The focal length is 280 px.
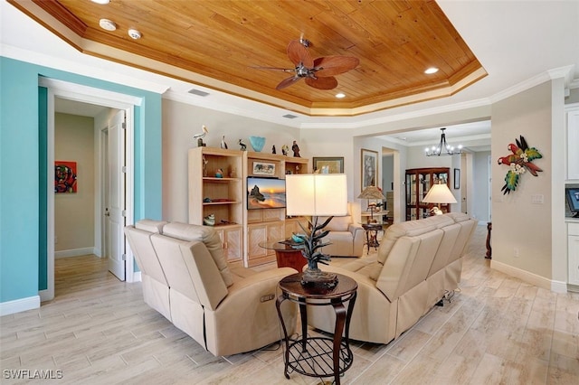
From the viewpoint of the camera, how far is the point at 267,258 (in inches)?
198

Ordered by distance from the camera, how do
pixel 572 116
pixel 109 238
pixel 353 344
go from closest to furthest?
1. pixel 353 344
2. pixel 572 116
3. pixel 109 238

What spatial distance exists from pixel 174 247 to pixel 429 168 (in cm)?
829

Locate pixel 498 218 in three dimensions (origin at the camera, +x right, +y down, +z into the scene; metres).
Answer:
(3.16, 0.39, 4.31)

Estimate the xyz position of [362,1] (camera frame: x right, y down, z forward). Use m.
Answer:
(0.63, -1.64, 2.44)

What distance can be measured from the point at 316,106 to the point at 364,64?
1863 millimetres

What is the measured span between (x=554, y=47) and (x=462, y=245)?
2.24 meters

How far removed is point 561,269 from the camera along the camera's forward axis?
3492 millimetres

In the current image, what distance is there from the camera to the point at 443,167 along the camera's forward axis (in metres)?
8.38

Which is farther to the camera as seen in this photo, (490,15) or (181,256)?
(490,15)

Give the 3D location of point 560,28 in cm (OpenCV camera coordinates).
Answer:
(246, -149, 258)

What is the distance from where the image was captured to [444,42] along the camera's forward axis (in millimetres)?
3160

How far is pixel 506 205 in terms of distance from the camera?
4.19 meters

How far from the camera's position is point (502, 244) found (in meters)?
4.26

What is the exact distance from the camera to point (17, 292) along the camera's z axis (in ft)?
9.66

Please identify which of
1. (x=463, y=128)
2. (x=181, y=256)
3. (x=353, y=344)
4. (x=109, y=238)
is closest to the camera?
(x=181, y=256)

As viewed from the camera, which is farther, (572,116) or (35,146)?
(572,116)

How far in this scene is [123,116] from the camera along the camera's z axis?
395cm

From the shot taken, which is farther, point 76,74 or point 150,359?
point 76,74

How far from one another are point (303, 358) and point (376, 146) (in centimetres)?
638

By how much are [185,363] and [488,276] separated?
4.14 m

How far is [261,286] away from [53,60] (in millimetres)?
3322

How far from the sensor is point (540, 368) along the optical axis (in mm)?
2008
